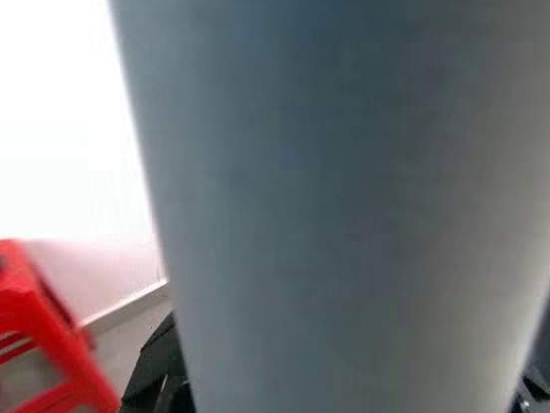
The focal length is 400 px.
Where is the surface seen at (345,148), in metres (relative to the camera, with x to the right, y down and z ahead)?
(0.007, -0.006, 0.041)

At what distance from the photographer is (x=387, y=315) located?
0.048 m

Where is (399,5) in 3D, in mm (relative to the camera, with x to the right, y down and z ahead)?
(11, -18, 36)

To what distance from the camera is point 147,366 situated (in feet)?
0.227

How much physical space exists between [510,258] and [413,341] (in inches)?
0.61

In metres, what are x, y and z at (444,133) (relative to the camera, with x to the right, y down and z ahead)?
(0.017, -0.007, 0.040)

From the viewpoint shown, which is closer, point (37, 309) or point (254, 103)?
point (254, 103)

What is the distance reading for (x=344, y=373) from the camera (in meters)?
0.052

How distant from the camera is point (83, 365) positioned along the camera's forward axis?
3.138ft

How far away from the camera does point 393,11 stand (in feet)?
0.119

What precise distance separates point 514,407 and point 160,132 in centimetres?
6.8

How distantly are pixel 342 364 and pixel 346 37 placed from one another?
3.9 centimetres

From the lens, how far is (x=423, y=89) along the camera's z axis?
3.9 cm

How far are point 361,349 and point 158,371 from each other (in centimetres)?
3.7

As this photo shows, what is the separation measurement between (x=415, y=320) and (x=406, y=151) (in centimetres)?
2.1

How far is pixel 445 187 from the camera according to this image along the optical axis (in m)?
0.042

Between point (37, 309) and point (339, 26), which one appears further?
point (37, 309)

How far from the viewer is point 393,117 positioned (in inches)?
1.56

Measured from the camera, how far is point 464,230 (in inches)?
1.75
